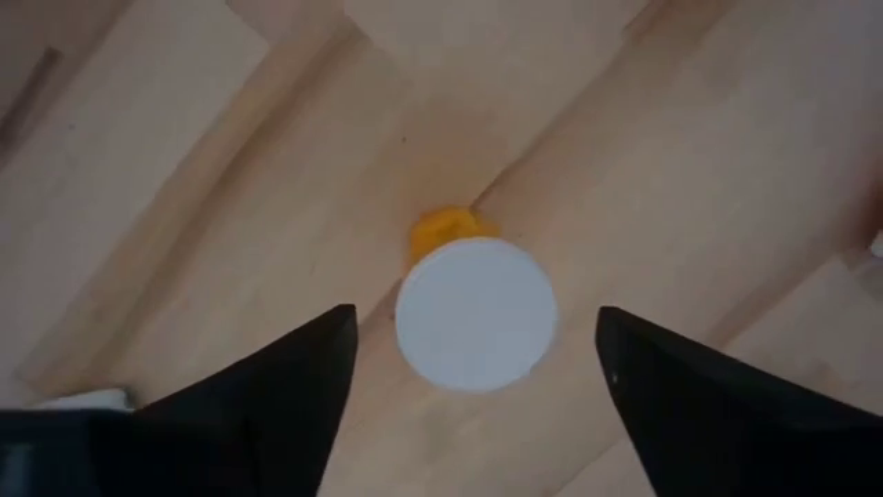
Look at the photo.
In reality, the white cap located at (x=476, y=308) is 4.4 cm wide.
